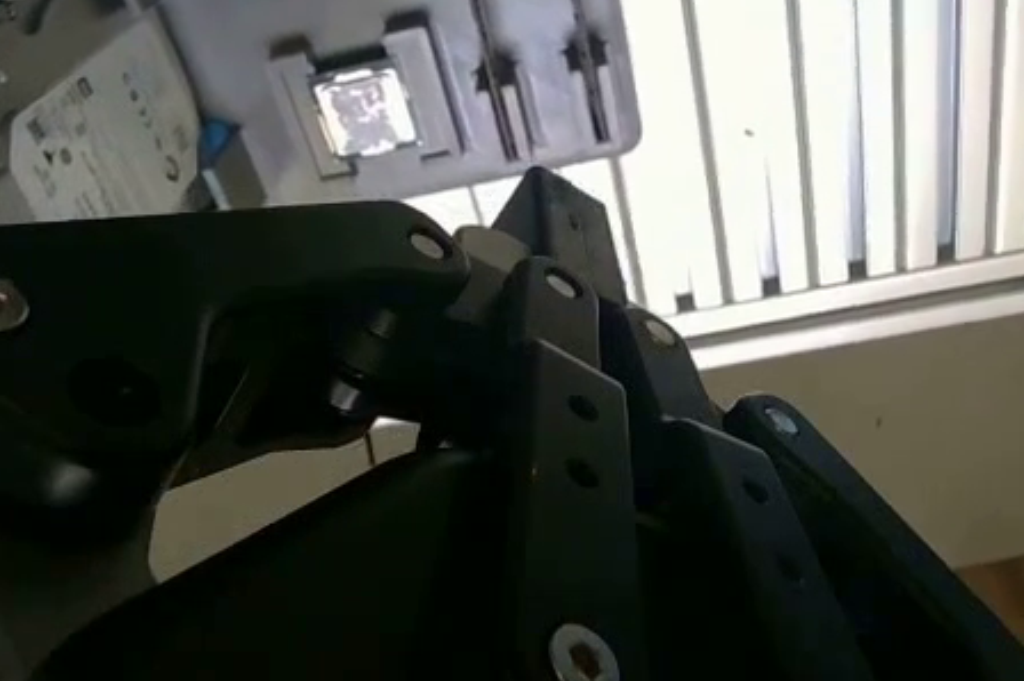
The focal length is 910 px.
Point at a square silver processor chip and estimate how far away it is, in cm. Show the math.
Location: (366, 113)
Endpoints: (352, 70), (377, 153)
Size in pixels = √((377 − 352)² + (153 − 70)²) = 87 px
True size ≈ 3.4 cm
Depth = focal length × true size ÷ size in pixels = 910 × 3.4 ÷ 87 = 35.6 cm
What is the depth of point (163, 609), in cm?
6.2
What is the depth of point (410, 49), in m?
0.34
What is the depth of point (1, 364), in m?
0.07
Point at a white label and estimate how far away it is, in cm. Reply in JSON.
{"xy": [101, 147], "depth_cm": 28.9}
